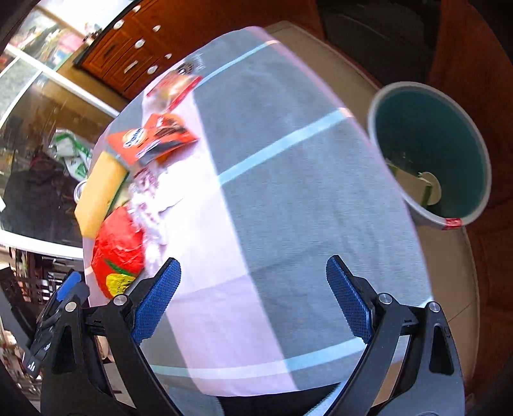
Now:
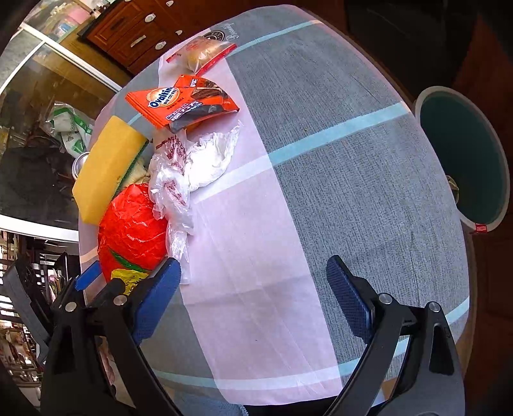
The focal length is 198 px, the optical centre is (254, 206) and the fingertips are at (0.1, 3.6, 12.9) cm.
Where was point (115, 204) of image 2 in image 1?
[107, 222]
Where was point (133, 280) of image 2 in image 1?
[124, 283]
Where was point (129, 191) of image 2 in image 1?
[117, 212]
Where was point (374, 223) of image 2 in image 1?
[305, 228]
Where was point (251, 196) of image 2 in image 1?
[204, 211]
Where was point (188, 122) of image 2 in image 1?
[156, 155]
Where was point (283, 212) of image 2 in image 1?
[227, 223]
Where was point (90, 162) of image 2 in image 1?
[87, 189]
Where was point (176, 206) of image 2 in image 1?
[147, 222]
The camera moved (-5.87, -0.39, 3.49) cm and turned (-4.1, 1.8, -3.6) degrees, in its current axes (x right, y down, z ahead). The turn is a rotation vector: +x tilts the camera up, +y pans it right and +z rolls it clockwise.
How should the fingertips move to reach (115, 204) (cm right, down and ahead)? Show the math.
Same point in image 1: (107, 222)
Lens distortion: too large to triangulate
Depth by eye ≈ 16.4 cm
Right of the camera ≈ -13.9 cm
Down from the camera ≈ -0.3 cm
From the fingertips = (right, down, depth) - fingertips = (-13.9, -0.3, 16.4) - (0.1, 3.6, 12.9) = (-14.0, -3.9, 3.5) cm
Would closing now pinch that exact spot? no
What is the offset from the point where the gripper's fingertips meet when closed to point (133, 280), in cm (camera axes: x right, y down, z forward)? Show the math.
Same point in image 1: (124, 283)
Lens distortion: too large to triangulate
Depth by eye ≈ 17.9 cm
Right of the camera ≈ -13.4 cm
Down from the camera ≈ 8.3 cm
From the fingertips = (right, down, depth) - fingertips = (-13.4, 8.3, 17.9) - (0.1, 3.6, 12.9) = (-13.5, 4.7, 5.0) cm
Would closing now pinch that exact spot? no
